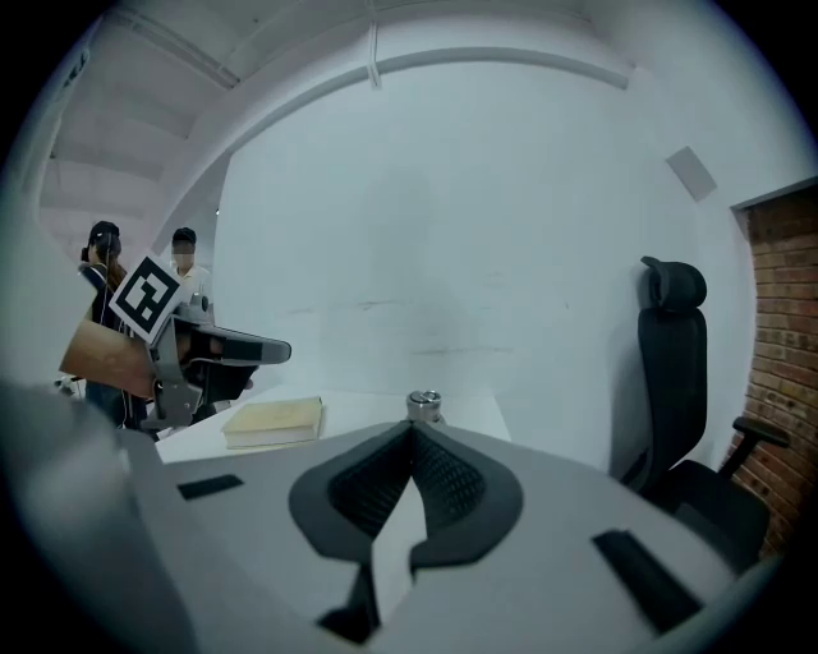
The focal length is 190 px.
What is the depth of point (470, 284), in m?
0.515
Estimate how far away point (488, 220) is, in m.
0.486
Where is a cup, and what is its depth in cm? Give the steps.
Pixel: (424, 405)
Endpoints: (407, 407), (440, 407)
Size in pixels = 440 - 407 = 33 px
Actual size ≈ 5.0 cm
Distance = focal length · actual size / size in pixels = 190 · 5.0 / 33 = 28.8 cm
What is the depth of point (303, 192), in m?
0.607
